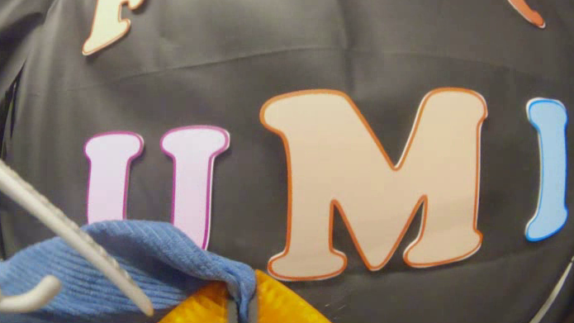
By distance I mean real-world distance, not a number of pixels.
How far apart, point to point, are pixel (357, 203) and pixel (237, 50)?
327 millimeters
How far is pixel (237, 50) from where the picture was taken?
398 millimeters
Find the depth of pixel (391, 134).
352 millimeters
How far into the scene is pixel (357, 203), counting from the camera?
352 millimeters
In terms of distance to the camera, which is greater: pixel (179, 245) or pixel (433, 16)?
Pixel (433, 16)
depth from camera for pixel (196, 133)
390 millimeters
What's the distance from my viewpoint to pixel (268, 290)?
115 millimeters
